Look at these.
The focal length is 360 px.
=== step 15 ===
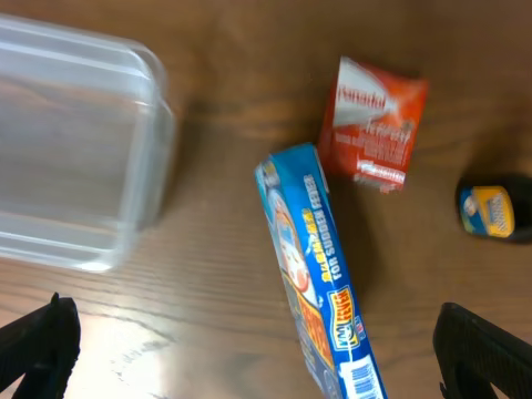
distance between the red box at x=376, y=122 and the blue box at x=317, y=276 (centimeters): 13.3
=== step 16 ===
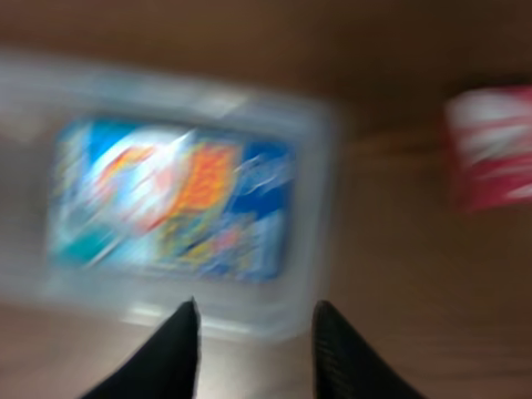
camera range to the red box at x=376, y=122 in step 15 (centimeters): 26.9
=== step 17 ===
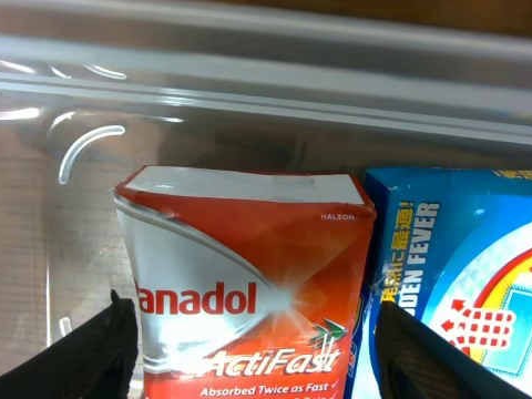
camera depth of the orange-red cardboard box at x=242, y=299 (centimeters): 9.8
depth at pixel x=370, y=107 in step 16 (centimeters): 29.5
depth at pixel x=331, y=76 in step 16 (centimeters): 29.6
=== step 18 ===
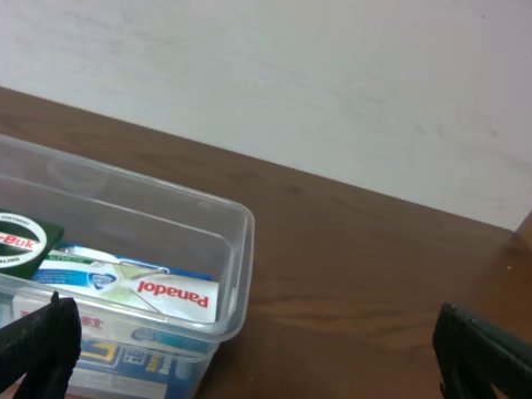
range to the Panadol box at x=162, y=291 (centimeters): 23.7
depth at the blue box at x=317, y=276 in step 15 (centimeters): 19.9
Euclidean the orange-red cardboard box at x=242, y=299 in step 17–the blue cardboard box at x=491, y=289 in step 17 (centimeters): 7.9
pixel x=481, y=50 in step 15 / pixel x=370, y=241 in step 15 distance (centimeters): 18.9
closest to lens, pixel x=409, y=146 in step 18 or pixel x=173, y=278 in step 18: pixel x=173, y=278 in step 18
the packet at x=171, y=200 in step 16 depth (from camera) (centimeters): 27.3
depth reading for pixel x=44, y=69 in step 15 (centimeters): 29.2
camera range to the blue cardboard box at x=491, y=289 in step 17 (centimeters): 11.4
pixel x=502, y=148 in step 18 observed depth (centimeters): 61.9
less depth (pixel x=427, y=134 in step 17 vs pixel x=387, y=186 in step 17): pixel x=387, y=186 in step 17
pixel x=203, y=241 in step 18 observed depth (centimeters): 30.2
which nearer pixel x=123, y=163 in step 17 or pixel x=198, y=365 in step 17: pixel x=198, y=365 in step 17
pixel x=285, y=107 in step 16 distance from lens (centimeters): 29.6
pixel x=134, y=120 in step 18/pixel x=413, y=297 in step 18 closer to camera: pixel x=413, y=297 in step 18
